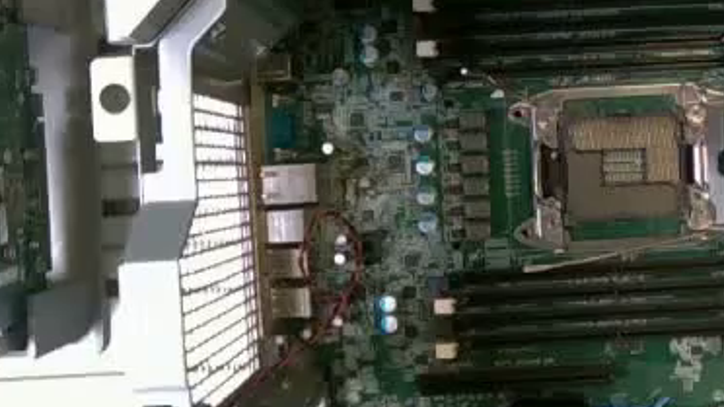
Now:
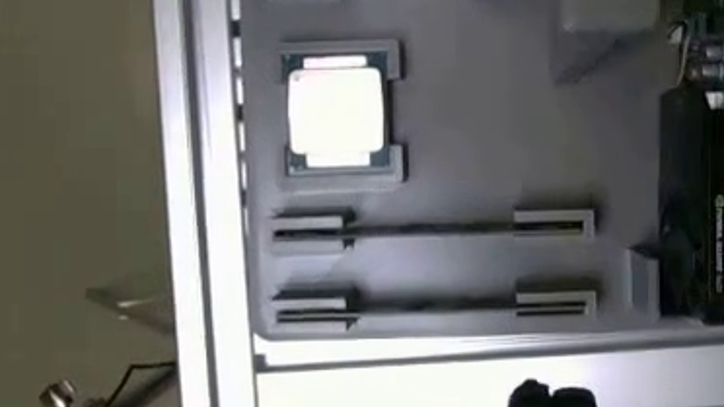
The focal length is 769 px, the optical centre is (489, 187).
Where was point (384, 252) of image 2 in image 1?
out of view
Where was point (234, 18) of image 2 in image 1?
out of view
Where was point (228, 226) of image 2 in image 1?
out of view
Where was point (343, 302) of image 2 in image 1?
out of view
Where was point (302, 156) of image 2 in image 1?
out of view
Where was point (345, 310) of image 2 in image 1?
out of view
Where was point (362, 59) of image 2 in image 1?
out of view
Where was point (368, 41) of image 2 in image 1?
out of view
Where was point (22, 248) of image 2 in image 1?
out of view
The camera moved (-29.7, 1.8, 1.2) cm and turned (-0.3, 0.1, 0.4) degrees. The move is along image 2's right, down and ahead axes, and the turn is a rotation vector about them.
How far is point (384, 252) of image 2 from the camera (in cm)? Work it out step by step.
In image 1: out of view, so can't triangulate
Estimated depth ≈ 35.2 cm
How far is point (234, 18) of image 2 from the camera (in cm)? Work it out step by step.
In image 1: out of view, so can't triangulate
Estimated depth ≈ 36.2 cm
